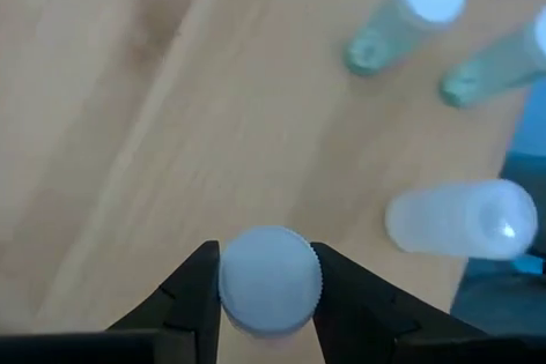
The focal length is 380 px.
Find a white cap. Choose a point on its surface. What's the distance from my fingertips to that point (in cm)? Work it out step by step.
Where the fingertips would meet: at (266, 262), depth ≈ 11.0 cm
White cap: at (270, 283), depth ≈ 9.3 cm
Forward = object depth − fingertip depth = 9.3 − 11.0 = -1.7 cm
Right of the fingertips ≈ -0.1 cm
Down from the fingertips ≈ 0.2 cm
Distance = √(forward² + right² + down²) = √((-1.7)² + (-0.1)² + 0.2²) = 1.7 cm
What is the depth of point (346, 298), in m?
0.075
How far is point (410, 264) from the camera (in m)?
0.202
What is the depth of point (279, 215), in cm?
19.4
